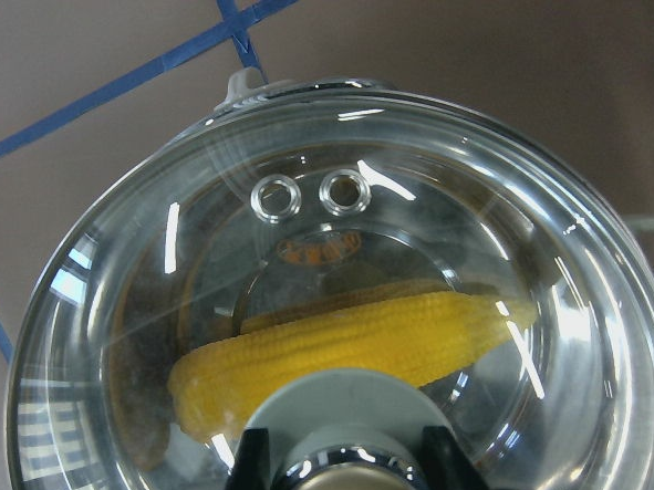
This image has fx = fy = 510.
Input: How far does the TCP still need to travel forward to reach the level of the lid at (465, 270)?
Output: ~3.2in
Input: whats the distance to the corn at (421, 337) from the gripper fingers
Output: ~3.4in
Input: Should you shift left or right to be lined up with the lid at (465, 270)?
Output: right
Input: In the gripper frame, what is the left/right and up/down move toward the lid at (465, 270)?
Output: 2.4in right, then 1.9in up
